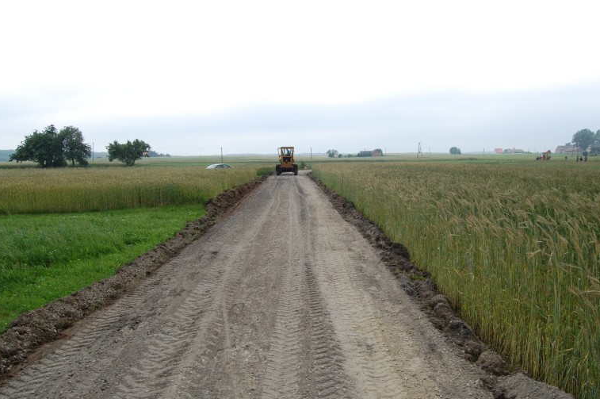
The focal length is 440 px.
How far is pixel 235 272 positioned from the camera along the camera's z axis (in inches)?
349

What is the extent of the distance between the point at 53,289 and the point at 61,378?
3.64m

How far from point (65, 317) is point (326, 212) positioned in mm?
12258

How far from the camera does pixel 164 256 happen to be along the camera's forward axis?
10.6 metres

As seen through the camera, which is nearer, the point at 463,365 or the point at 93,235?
the point at 463,365

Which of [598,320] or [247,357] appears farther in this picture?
[247,357]

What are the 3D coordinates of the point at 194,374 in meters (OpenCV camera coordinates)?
(-1.11, 1.84, 4.66)

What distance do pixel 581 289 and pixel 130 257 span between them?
346 inches

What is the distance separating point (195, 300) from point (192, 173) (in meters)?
23.6

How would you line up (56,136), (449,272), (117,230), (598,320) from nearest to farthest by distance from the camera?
(598,320) < (449,272) < (117,230) < (56,136)

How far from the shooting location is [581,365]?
13.2ft

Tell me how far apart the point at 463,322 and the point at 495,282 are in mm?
696

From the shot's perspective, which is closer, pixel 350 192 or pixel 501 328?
pixel 501 328

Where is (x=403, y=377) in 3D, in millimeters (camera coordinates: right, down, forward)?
(1080, 1847, 4594)

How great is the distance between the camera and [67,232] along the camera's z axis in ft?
37.2

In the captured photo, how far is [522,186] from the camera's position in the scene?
506 inches

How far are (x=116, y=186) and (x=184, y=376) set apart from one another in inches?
716

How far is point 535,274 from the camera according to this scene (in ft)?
17.5

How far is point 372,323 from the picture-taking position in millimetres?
6126

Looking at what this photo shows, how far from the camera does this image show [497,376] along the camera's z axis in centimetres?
464

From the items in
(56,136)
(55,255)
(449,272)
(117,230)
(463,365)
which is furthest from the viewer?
(56,136)

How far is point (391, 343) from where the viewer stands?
5469 millimetres

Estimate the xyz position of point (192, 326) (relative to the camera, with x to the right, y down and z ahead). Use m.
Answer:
(-1.47, 1.73, 6.04)
